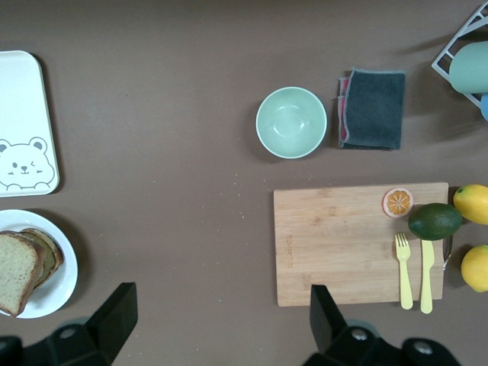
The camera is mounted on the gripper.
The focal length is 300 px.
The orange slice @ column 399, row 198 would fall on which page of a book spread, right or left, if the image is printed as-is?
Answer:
right
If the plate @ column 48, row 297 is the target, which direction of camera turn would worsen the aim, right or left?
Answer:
right
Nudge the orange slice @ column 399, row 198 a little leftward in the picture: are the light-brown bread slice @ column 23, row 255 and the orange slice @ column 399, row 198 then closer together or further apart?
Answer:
closer together
